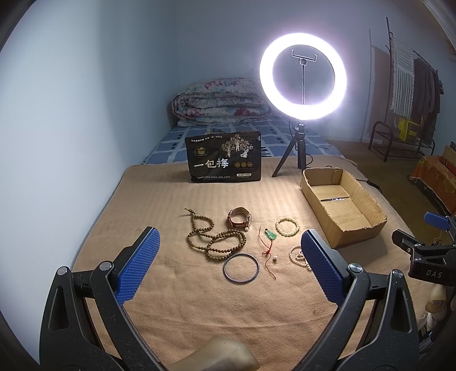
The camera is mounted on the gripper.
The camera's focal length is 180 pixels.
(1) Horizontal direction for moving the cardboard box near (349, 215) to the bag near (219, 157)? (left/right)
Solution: left
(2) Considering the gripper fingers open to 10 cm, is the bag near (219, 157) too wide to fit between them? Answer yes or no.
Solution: Yes.
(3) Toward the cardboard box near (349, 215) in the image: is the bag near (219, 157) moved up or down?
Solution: down
